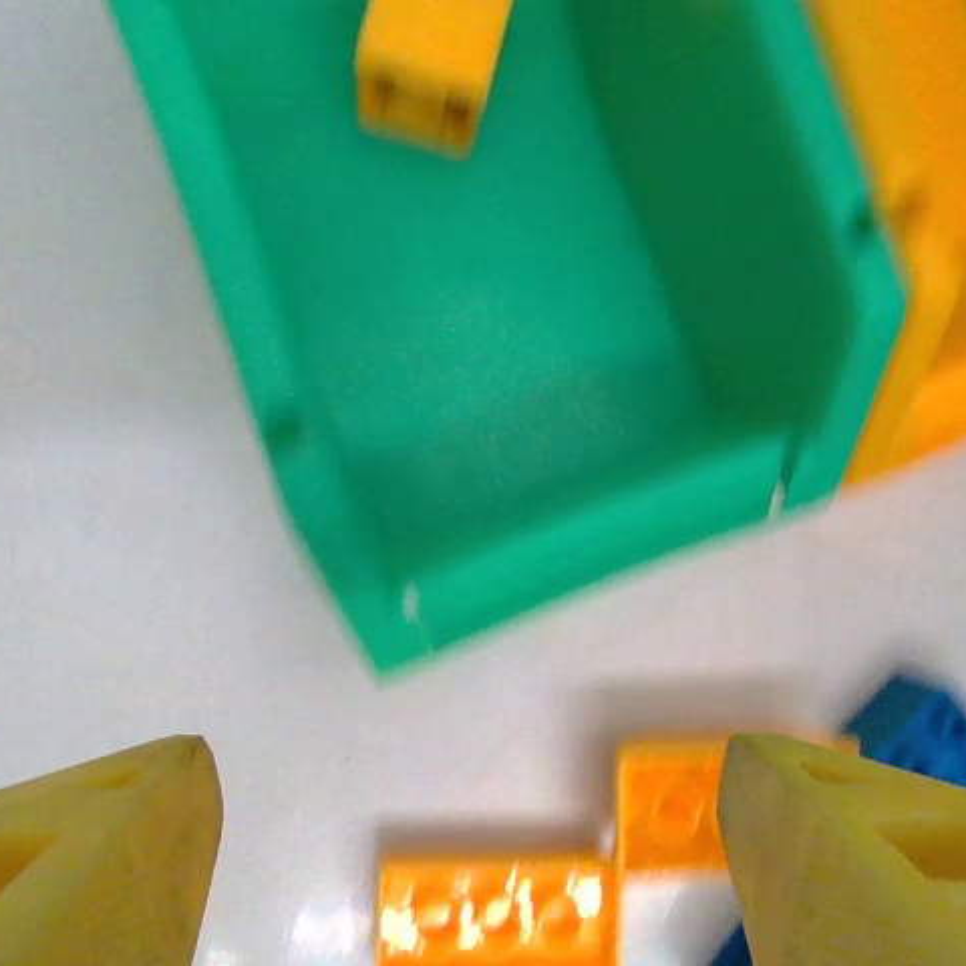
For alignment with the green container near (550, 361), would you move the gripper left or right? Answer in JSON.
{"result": "right"}
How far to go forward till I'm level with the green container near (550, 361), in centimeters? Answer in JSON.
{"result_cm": 13.9}
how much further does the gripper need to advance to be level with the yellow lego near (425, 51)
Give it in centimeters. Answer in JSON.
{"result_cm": 13.4}
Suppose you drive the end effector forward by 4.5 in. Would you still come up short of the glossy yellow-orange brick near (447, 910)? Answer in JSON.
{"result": false}
